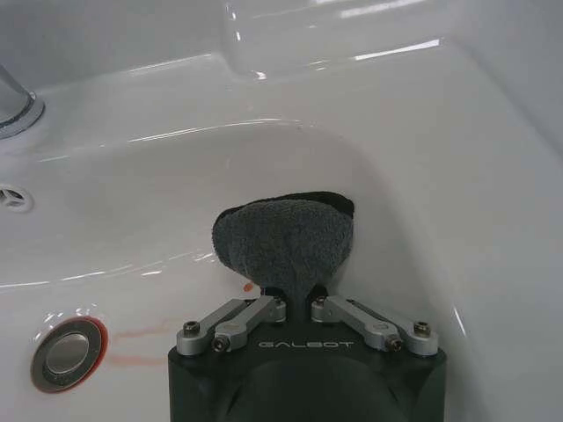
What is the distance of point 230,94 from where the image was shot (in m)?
0.259

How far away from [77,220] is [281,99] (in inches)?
7.57

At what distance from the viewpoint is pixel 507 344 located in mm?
143

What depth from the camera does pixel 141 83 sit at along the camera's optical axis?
11.15 inches

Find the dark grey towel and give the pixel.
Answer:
(287, 243)

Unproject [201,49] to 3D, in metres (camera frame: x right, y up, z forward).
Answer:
(-0.063, 0.137, 0.286)

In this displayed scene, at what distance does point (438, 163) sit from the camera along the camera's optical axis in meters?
0.201

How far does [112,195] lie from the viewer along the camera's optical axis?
26.9cm

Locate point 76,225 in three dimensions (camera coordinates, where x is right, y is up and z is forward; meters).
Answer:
(-0.168, -0.011, 0.285)

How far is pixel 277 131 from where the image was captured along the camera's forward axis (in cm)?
23.6

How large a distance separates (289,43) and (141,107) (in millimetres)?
126

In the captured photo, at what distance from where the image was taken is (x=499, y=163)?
0.633 feet

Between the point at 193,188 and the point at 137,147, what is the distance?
0.161 ft

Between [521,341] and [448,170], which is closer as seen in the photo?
[521,341]

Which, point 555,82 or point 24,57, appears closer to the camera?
point 555,82

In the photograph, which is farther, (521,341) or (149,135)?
(149,135)

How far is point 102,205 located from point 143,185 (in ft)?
0.135

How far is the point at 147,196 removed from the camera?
0.271 m

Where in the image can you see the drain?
(65, 351)
